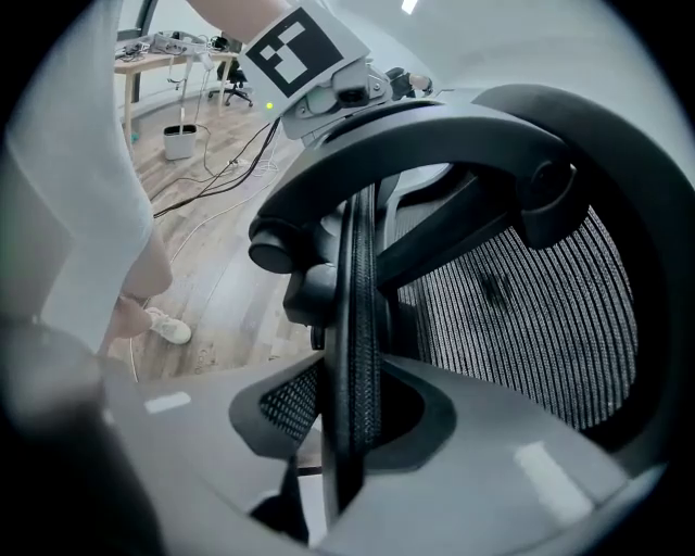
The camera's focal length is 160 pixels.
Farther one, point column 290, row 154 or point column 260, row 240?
Point column 290, row 154 is more distant.
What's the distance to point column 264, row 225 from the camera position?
8.1 cm.
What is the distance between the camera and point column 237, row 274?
I'd estimate 82.9 cm.
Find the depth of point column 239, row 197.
Looks like 100.9 cm.
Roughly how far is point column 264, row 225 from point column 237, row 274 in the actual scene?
Close to 95.2 cm.
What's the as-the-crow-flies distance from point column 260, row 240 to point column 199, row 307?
Roughly 90.9 cm in a straight line.
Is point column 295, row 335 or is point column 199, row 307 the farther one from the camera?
Point column 295, row 335, I'd say.
